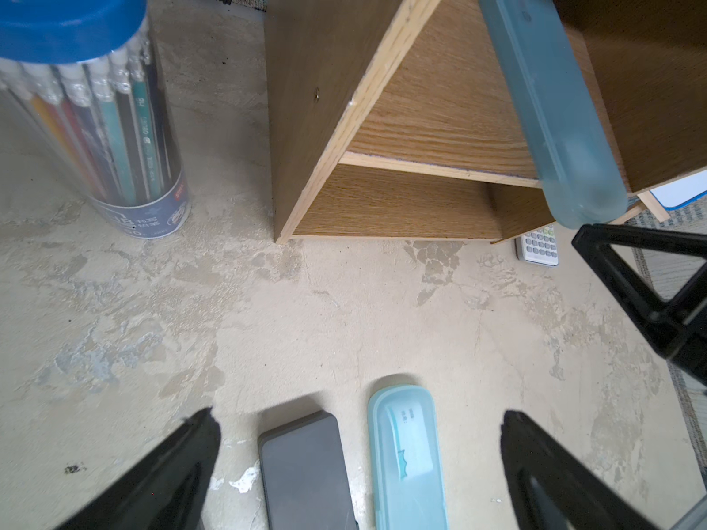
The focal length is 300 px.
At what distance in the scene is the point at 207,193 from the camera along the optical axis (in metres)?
0.295

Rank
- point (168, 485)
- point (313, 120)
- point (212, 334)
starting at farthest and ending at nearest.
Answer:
point (212, 334)
point (313, 120)
point (168, 485)

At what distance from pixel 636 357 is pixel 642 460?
15.0 cm

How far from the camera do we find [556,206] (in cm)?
21.1

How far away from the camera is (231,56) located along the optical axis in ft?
1.106

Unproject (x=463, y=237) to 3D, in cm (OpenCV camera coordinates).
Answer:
(14.4, -3.4, 38.1)

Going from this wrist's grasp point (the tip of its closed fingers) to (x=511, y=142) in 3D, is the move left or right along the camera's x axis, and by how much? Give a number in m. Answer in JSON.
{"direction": "right", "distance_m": 0.115}

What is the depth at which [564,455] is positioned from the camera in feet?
0.251

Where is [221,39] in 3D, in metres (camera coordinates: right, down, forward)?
(-0.150, -0.241, 0.337)

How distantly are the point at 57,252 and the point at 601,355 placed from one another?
0.695 m

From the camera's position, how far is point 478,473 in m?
0.342

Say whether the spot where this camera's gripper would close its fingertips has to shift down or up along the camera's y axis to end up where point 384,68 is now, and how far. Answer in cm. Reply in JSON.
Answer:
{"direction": "up", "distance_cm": 11.7}

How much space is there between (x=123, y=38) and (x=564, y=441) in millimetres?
564

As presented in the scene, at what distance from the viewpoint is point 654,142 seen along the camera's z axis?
0.260 meters

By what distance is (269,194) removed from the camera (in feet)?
1.044

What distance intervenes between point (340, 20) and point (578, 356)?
0.531 metres

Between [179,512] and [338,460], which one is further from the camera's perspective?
[338,460]

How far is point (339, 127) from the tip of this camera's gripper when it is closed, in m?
0.116

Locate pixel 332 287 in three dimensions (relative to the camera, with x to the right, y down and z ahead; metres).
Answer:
(-0.022, 0.023, 0.323)

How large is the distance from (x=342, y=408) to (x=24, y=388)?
24.2 centimetres

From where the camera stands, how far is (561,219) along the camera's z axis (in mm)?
214

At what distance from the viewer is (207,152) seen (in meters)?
0.304

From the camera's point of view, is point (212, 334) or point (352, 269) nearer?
point (212, 334)

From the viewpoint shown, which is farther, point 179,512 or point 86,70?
point 86,70

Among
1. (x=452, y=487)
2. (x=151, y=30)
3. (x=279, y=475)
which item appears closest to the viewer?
(x=151, y=30)

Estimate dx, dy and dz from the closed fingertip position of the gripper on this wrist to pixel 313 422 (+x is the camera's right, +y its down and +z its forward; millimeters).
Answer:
(-38, 81, 168)

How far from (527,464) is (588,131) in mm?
243
